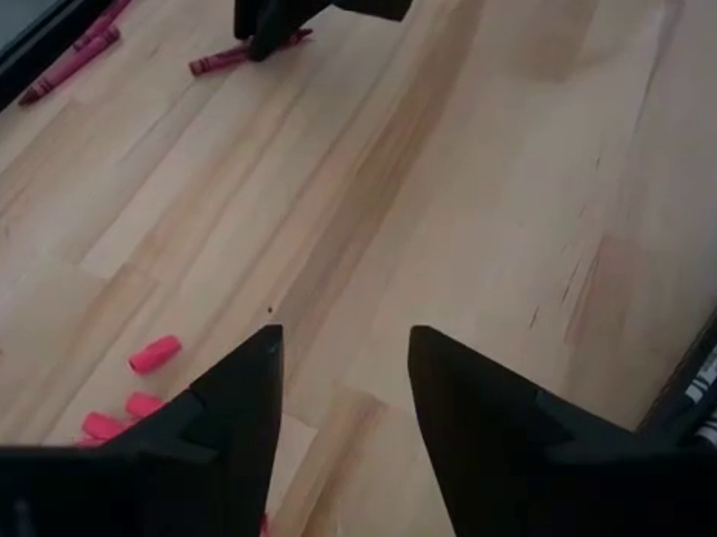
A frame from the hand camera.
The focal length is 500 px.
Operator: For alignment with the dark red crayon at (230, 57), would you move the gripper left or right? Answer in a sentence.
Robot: In the photo, the dark red crayon at (230, 57) is found to the left of the gripper.
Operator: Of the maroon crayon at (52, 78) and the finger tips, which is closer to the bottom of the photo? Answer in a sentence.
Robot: The finger tips are closer to the bottom edge than the maroon crayon at (52, 78).
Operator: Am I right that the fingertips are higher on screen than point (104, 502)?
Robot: Yes.
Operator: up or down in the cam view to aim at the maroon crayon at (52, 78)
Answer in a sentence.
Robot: To point straight at the maroon crayon at (52, 78), the robot's hand shifts in its camera picture up.
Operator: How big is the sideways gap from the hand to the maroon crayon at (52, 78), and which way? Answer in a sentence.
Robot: To be in line with the maroon crayon at (52, 78), the fingertips should slide 19.4 cm to the left.
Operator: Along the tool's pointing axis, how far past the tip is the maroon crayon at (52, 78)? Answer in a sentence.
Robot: Counting only the direction the gripper points, the maroon crayon at (52, 78) is ahead of the jaw tips by 27.7 cm.
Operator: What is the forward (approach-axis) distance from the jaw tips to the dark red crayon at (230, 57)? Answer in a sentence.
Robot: Measured along the approach axis, the fingertips are short of the dark red crayon at (230, 57) by 28.7 cm.
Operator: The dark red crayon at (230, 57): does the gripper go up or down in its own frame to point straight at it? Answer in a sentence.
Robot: To aim directly at the dark red crayon at (230, 57), the end effector must shift, in its own frame, up.
